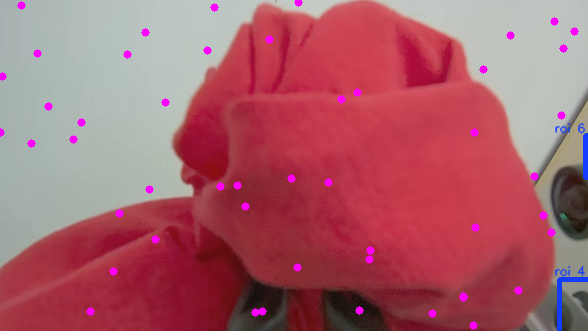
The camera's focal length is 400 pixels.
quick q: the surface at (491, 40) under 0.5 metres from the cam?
no

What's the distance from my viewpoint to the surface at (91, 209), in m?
0.624 metres

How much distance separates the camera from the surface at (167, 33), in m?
0.584 metres

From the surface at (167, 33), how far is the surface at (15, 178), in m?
0.290 metres

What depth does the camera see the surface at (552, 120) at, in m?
1.189 metres

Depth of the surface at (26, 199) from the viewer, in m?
0.564 metres

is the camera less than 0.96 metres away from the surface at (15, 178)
yes

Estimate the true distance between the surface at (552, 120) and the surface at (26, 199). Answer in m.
1.315 metres

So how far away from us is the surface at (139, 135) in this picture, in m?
0.621 metres

